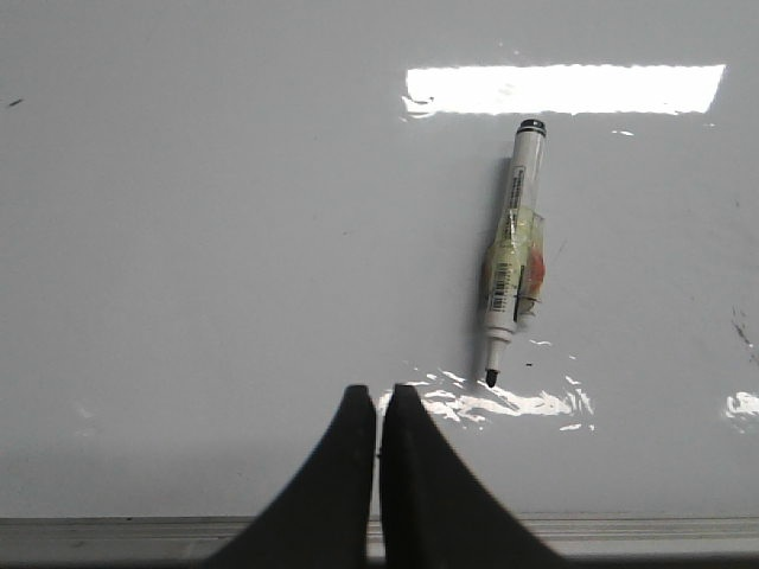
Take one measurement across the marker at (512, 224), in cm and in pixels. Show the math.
Physical size: about 13.2 cm
Edges: (492, 385), (526, 120)
Apparent size = sqrt((526 - 492)^2 + (385 - 120)^2) = 267 px
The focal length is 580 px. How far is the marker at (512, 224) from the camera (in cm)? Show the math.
Depth = focal length * physical size / apparent size = 580 * 13.2 / 267 = 28.7 cm
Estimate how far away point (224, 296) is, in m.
0.286
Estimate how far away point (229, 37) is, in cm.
32.7
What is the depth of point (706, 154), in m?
0.326
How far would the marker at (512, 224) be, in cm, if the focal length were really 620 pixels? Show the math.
Depth = focal length * physical size / apparent size = 620 * 13.2 / 267 = 30.7 cm
